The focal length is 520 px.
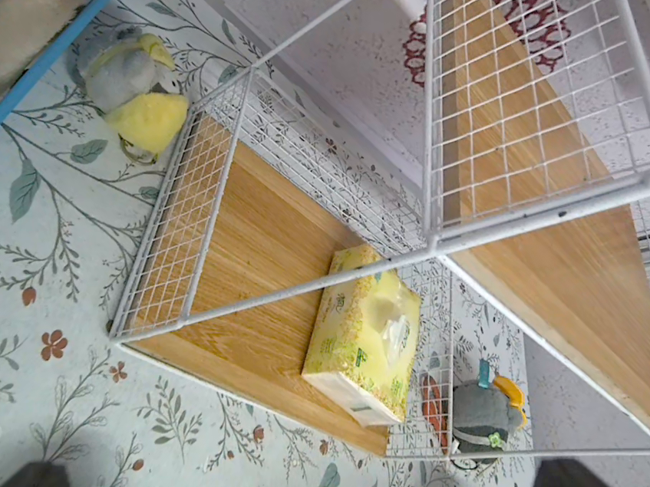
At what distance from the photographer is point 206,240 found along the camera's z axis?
1.024 feet

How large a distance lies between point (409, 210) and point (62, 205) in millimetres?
445

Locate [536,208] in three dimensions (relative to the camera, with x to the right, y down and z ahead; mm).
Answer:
(67, -11, 166)

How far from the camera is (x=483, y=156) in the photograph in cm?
19.9

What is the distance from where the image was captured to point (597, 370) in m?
0.272

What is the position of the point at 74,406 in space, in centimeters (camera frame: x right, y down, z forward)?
(-15.0, 9.0, 31.4)

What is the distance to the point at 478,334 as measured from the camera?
72.0 centimetres

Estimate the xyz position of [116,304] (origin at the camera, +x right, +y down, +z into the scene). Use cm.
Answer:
(-14.1, 3.7, 34.8)

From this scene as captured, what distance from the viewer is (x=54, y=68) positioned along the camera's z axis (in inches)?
13.77

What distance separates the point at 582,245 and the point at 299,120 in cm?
32.5

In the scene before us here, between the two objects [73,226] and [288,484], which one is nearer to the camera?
[73,226]

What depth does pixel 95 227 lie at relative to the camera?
1.145 feet

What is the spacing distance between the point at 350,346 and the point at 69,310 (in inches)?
8.40

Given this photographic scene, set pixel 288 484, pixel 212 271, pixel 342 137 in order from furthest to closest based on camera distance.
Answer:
pixel 342 137, pixel 288 484, pixel 212 271

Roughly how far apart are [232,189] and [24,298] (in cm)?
17.7

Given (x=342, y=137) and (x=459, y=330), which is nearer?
(x=342, y=137)

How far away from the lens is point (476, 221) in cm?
18.0

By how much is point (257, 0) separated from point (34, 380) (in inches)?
15.75

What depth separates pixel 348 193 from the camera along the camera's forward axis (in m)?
0.582

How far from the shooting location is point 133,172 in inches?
14.98

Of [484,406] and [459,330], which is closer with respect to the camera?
[484,406]

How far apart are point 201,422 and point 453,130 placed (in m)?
0.273

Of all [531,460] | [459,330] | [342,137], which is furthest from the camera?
[531,460]
